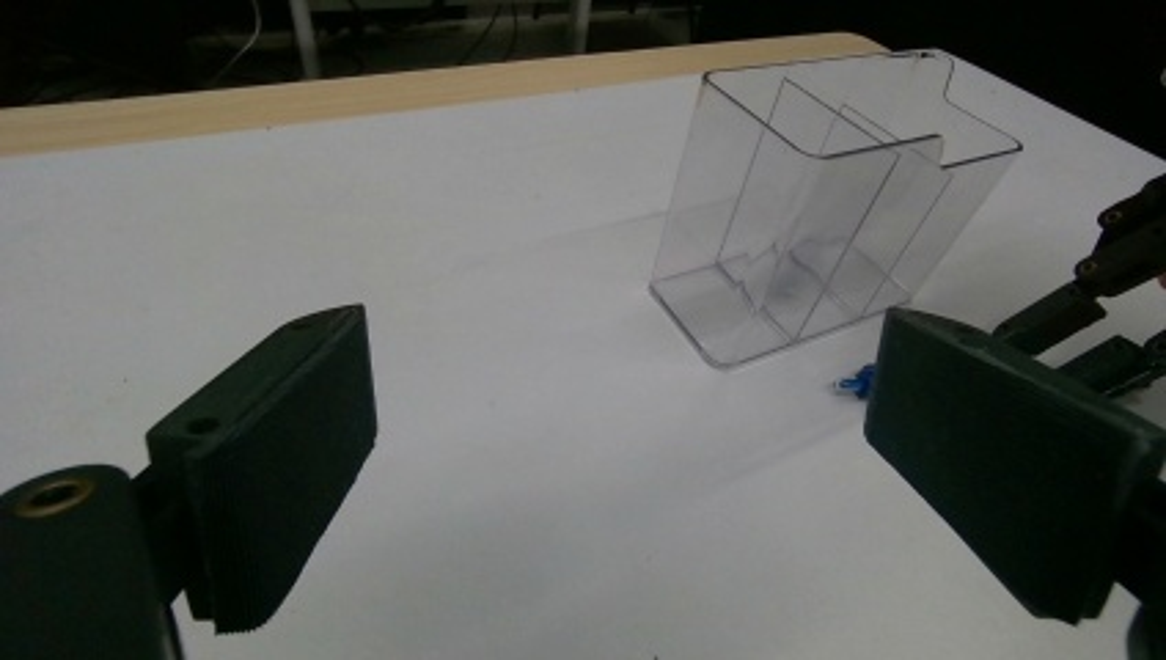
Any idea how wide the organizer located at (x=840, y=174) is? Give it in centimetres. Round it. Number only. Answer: 14
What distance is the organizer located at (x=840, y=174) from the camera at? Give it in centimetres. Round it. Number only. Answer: 19
